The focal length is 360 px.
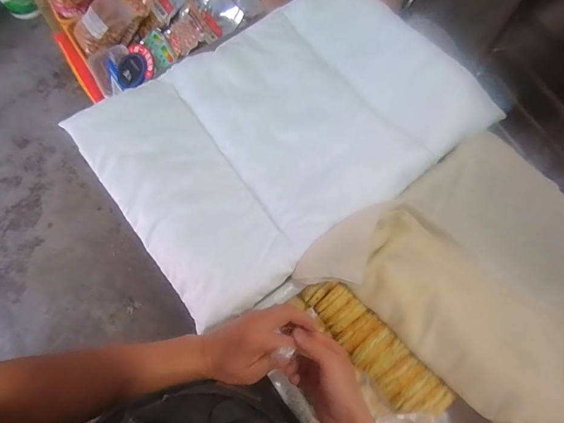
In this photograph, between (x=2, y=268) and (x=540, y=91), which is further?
(x=2, y=268)

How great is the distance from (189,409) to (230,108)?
51.6 cm

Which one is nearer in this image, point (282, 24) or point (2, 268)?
point (282, 24)

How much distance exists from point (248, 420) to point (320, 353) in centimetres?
11.6

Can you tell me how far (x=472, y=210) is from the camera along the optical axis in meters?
0.71

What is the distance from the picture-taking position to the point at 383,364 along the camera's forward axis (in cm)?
58.5

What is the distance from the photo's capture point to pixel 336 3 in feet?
2.66

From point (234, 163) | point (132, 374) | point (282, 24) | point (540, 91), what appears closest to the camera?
point (132, 374)

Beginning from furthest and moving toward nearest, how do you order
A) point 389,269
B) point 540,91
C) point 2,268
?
point 2,268
point 540,91
point 389,269

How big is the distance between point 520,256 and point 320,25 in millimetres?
624

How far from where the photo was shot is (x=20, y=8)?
2.04 metres

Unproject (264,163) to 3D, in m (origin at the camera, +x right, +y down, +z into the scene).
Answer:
(-0.033, -0.088, 0.667)

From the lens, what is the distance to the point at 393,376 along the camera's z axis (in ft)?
1.89

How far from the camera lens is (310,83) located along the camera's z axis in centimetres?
71.5

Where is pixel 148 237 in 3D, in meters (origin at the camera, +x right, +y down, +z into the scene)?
(-0.235, 0.047, 0.629)

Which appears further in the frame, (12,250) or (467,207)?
(12,250)

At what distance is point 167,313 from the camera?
1517mm

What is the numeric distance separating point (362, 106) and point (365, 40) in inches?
7.70

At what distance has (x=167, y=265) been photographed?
611mm

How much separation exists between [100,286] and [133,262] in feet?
0.57

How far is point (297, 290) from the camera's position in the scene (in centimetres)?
61.5

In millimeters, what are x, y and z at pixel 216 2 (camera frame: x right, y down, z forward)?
(-188, -603, 1045)

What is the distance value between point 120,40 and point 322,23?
637mm
